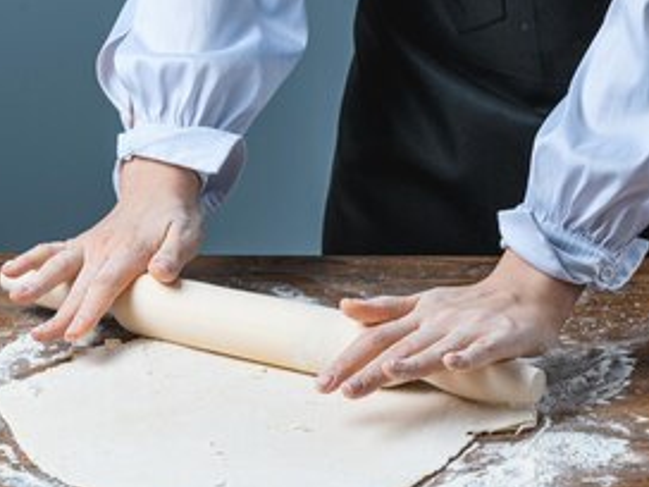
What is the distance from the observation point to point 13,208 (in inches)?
101

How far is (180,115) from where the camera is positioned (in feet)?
4.99

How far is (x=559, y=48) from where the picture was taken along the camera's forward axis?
65.4 inches

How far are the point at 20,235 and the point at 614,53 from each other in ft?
4.58

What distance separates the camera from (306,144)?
8.38ft

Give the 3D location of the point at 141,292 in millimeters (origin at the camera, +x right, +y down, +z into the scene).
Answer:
(-129, 35, 1381)

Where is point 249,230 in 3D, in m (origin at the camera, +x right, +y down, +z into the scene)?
(-0.10, -0.02, 2.60)

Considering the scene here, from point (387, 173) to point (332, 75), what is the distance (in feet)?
2.39

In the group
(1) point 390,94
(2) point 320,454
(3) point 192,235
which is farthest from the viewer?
(1) point 390,94

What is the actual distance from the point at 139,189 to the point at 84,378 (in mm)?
213

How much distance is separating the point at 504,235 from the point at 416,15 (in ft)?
1.45

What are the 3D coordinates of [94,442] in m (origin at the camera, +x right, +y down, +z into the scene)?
(-0.14, 0.12, 1.22)

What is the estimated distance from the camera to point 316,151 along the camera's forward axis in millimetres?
2557

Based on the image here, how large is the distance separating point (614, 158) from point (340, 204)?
0.55m

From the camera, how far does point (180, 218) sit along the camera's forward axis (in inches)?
57.3

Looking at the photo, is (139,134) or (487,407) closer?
(487,407)

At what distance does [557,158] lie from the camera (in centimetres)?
135

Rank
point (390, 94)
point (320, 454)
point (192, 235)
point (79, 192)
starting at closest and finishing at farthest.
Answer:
point (320, 454), point (192, 235), point (390, 94), point (79, 192)

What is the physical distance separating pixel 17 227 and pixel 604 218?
138 cm

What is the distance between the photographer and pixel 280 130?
8.36ft

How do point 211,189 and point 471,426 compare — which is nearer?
point 471,426

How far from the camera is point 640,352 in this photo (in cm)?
136
